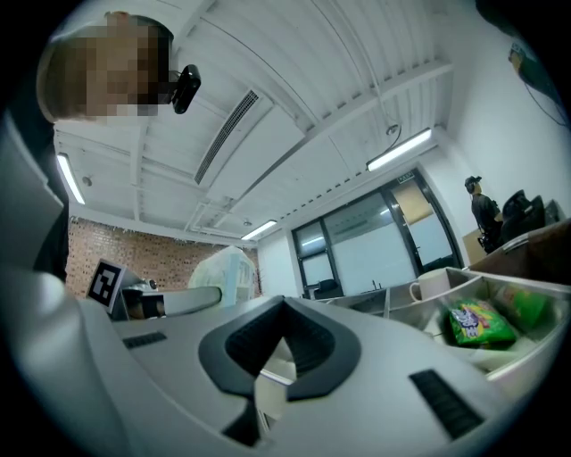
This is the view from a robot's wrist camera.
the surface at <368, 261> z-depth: 8.6 ft
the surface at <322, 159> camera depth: 7.1 ft
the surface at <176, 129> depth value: 4.0 ft
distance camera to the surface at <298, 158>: 6.7 ft
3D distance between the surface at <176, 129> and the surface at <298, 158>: 5.9 ft
